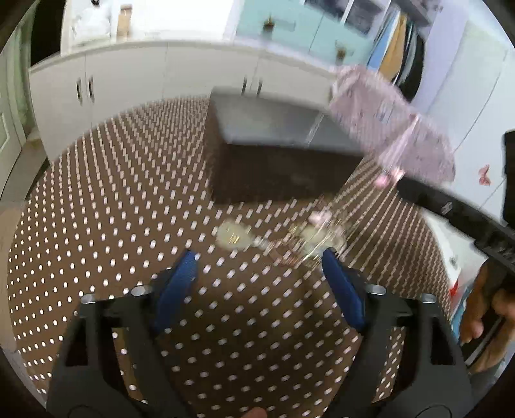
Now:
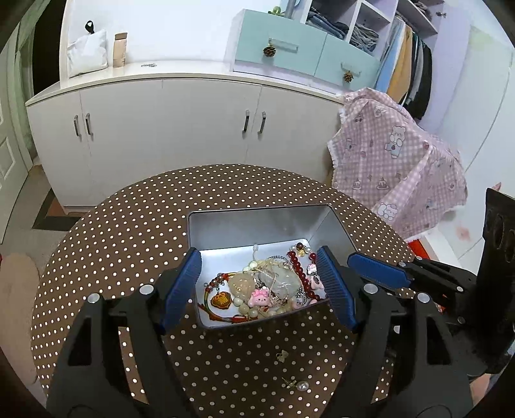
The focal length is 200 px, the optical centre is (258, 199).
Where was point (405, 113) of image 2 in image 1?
[393, 89]
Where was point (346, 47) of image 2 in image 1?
[341, 28]
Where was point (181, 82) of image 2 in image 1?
[185, 48]
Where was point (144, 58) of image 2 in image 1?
[147, 31]
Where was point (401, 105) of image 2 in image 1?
[392, 84]
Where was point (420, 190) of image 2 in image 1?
[407, 158]
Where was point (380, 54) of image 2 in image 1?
[374, 36]
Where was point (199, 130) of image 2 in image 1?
[198, 93]
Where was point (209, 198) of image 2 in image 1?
hidden
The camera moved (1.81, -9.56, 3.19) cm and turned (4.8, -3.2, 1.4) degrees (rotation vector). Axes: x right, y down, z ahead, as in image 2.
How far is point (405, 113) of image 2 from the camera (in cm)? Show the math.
In image 1: (393, 89)
Lens distortion: too large to triangulate
Estimated depth ≈ 77.6 cm
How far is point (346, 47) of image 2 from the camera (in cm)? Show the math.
In image 1: (341, 28)
Lens distortion: too large to triangulate
Estimated depth ≈ 65.9 cm
